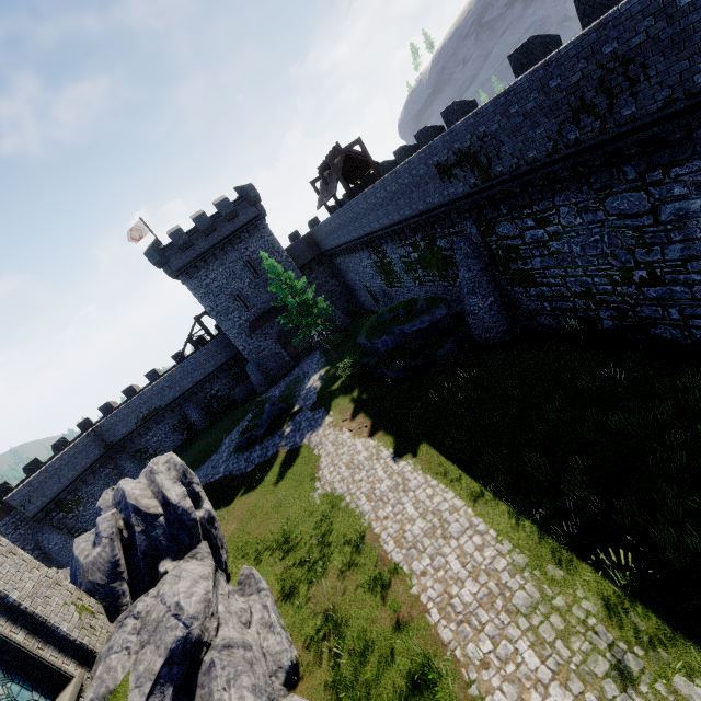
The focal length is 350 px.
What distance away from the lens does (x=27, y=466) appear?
34.4 m

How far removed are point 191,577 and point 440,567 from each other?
7.48 m

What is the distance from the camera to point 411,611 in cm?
995

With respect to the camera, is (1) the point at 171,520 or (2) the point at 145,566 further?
(1) the point at 171,520

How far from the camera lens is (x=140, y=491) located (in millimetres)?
13094

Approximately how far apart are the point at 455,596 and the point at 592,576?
3.44 m

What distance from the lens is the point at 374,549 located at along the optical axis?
40.6 feet

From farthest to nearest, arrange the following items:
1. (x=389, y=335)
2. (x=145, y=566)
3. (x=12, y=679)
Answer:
1. (x=389, y=335)
2. (x=145, y=566)
3. (x=12, y=679)

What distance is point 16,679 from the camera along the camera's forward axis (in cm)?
781

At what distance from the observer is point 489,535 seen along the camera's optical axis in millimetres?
10523

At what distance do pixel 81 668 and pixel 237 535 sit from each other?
827cm

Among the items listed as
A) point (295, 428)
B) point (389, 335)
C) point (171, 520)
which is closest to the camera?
point (171, 520)

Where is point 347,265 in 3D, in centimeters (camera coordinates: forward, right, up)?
(3650, -29, 884)

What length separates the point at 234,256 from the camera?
113 ft

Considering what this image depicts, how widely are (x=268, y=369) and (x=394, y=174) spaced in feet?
80.0

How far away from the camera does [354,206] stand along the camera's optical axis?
24969mm

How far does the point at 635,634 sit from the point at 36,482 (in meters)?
42.1

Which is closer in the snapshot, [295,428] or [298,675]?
[298,675]

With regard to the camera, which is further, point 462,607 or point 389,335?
point 389,335

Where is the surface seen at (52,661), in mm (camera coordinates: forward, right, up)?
(8344, -7105, -7392)

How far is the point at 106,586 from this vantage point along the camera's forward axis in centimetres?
1080

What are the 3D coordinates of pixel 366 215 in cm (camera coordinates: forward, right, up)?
(2430, 110, 938)

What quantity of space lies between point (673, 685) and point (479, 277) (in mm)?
15200
